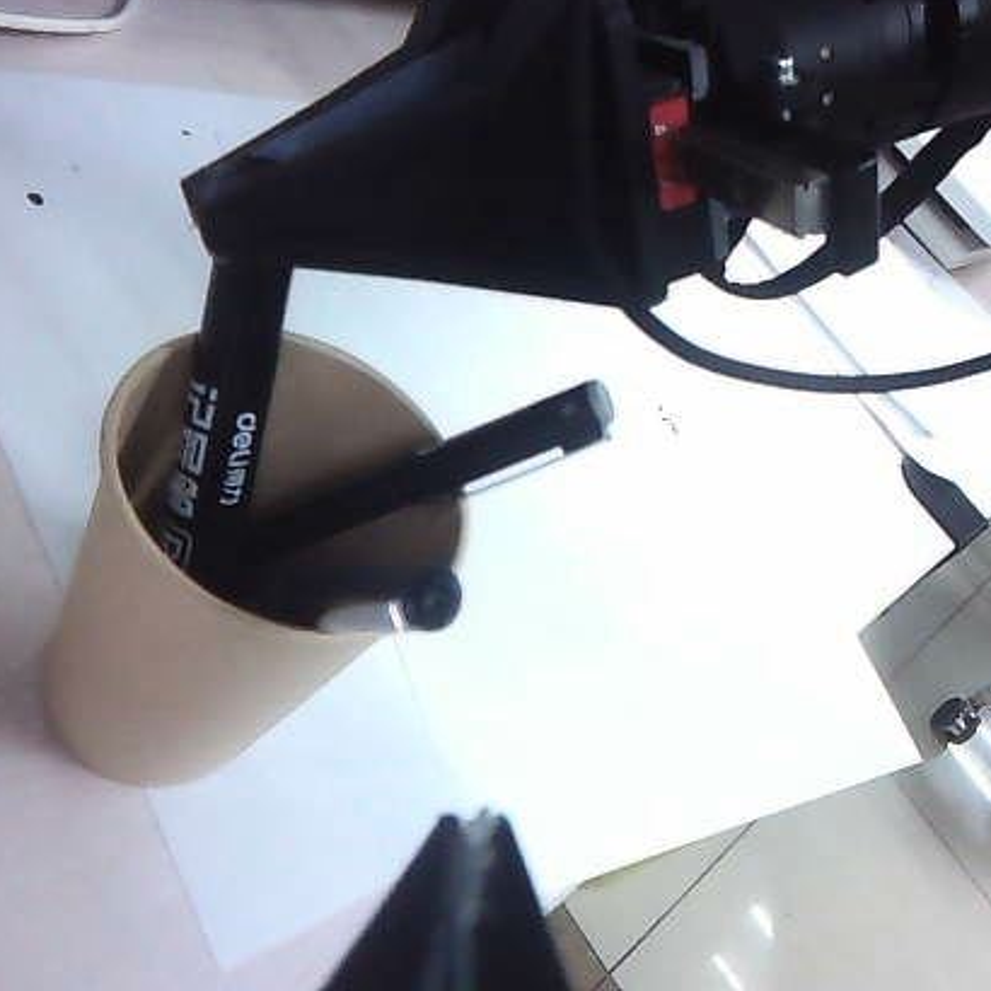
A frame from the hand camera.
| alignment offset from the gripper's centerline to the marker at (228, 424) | 0.062 m left, 0.027 m down |
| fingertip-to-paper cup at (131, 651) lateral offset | 0.076 m left |
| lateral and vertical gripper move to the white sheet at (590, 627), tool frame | 0.009 m right, 0.162 m down |
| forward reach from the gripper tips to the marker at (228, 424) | 0.122 m |
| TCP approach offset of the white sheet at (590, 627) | 0.223 m |
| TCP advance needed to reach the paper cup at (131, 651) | 0.093 m |
